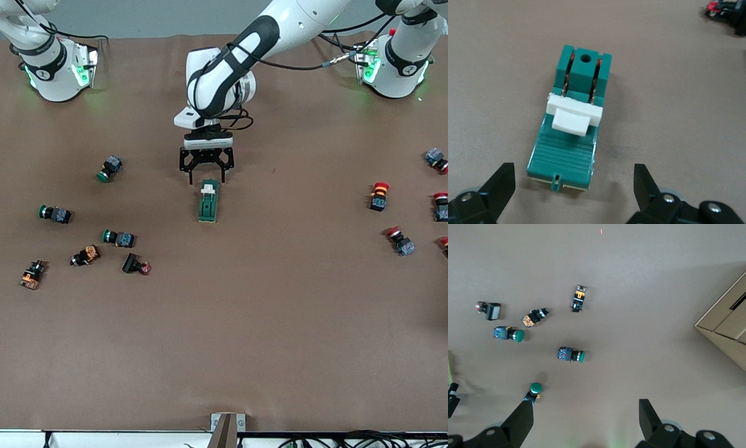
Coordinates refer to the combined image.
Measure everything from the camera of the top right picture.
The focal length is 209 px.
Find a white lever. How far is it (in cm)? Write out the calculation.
Pixel: (572, 116)
Edges: (546, 109), (599, 123)
Size in the image = sqrt((599 - 546)^2 + (123 - 109)^2) = 55 px
Actual size ≈ 3.7 cm
Distance from the camera = focal length * actual size / size in the image = 209 * 3.7 / 55 = 14.1 cm
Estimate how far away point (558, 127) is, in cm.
13.5
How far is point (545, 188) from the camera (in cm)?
15.8
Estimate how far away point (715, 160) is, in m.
0.184
